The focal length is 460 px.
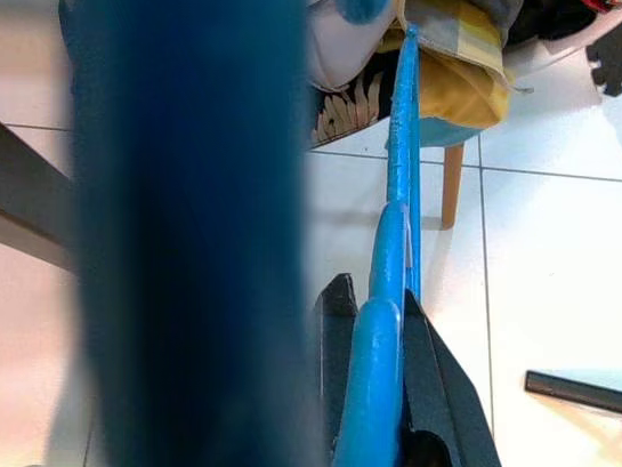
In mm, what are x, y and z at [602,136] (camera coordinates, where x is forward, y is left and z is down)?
(750, -487, -162)

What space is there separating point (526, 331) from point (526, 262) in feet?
0.336

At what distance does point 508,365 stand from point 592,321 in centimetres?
15.0

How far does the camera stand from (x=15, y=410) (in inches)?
24.77

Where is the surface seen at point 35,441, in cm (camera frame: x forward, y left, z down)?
(62.3, 36.3, 27.4)

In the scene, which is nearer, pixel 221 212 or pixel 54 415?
pixel 221 212

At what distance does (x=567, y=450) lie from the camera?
620 mm

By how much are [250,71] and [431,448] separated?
0.056 metres

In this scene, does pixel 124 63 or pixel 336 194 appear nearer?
pixel 124 63

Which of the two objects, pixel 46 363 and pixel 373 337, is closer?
pixel 373 337

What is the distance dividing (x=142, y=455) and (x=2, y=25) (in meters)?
1.000

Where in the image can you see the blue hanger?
(398, 185)

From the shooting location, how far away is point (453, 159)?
56.9cm

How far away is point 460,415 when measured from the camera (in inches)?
2.58

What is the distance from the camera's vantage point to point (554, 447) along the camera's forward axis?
0.621 meters

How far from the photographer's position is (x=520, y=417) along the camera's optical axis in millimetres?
630

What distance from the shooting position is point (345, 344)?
79 millimetres

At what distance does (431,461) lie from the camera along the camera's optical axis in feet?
0.205
